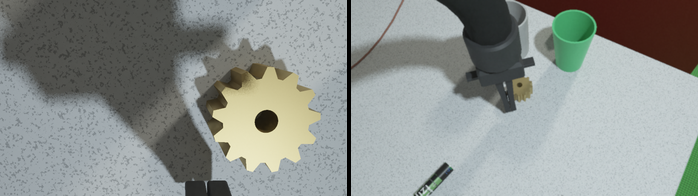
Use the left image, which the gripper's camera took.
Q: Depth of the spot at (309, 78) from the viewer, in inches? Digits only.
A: 6.0
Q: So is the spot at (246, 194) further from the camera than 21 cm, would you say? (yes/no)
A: No.
